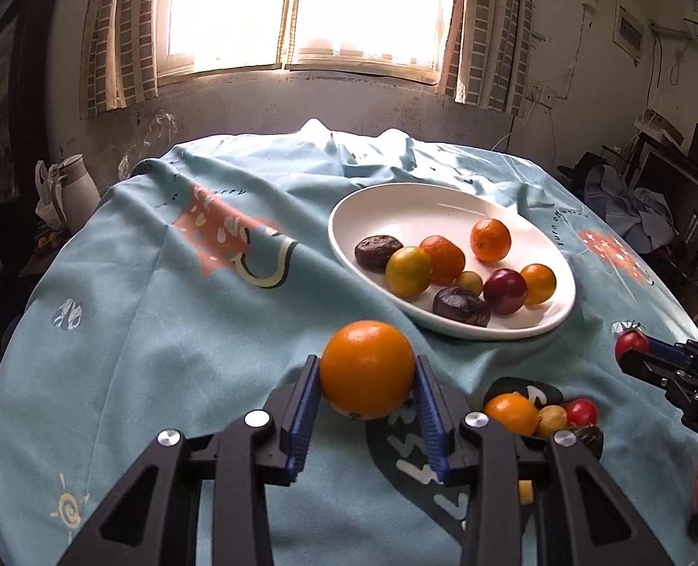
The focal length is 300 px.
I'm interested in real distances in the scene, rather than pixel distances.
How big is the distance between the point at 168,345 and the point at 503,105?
3.682 feet

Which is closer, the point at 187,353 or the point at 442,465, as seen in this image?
the point at 442,465

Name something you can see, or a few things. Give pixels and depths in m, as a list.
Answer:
- orange (366, 368): 0.102 m
- white plate (365, 200): 0.333 m
- blue tablecloth (144, 317): 0.194 m

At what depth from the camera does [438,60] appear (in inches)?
31.14

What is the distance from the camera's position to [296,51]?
0.769 metres

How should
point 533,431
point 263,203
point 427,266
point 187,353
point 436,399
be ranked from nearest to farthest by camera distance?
point 436,399 → point 533,431 → point 187,353 → point 427,266 → point 263,203

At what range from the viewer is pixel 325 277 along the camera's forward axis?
0.684 ft

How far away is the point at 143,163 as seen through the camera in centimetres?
40.2

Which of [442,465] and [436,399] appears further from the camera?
[436,399]

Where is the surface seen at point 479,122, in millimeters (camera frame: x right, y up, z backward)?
(511, 642, -994)

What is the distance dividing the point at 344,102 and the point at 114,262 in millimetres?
953

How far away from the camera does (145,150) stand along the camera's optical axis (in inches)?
30.54

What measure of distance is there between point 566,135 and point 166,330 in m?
1.557

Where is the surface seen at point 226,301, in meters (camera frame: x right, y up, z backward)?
(-0.095, -0.014, -0.219)

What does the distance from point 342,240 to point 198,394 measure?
0.592 feet

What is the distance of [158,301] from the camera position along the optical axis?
0.208 metres

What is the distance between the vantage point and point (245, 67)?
0.774m

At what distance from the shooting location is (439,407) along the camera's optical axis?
81mm
